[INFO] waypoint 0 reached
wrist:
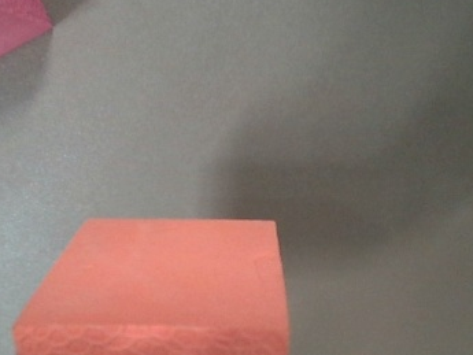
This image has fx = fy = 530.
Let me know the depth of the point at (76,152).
Approximately 23.8cm.
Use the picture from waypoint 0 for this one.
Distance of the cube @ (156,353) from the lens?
Approximately 10.9cm.
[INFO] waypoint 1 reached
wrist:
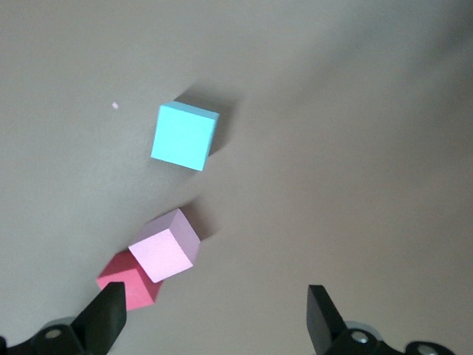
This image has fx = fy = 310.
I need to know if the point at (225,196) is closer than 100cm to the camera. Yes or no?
Yes.
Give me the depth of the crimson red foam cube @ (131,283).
Approximately 40.1cm.
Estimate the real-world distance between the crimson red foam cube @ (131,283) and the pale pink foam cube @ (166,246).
Approximately 8.0cm.
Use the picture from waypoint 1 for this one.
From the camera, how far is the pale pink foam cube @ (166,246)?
Approximately 37.6cm.
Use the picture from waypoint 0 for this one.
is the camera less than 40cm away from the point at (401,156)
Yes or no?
Yes.
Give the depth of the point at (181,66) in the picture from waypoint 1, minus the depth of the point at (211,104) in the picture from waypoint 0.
13.6cm.
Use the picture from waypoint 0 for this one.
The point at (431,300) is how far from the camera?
Approximately 24.3cm.
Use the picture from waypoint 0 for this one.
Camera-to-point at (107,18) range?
Approximately 22.9cm.
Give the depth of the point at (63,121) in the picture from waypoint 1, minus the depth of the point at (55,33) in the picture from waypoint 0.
16.4cm.
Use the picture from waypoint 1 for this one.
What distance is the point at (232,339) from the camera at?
Approximately 50.1cm.
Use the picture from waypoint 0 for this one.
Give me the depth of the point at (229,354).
Approximately 11.0cm.
